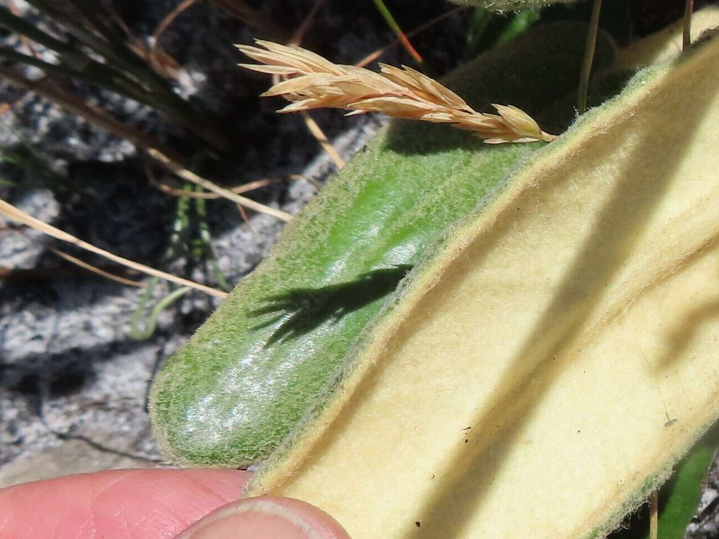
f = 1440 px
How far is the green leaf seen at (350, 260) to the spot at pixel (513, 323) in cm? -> 1.9 cm.
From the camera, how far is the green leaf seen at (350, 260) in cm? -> 13.9 cm.
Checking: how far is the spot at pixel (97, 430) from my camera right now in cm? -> 18.3 cm.
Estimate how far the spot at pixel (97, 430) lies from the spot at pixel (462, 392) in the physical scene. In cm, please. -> 7.3 cm.
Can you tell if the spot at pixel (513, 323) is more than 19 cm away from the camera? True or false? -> False.
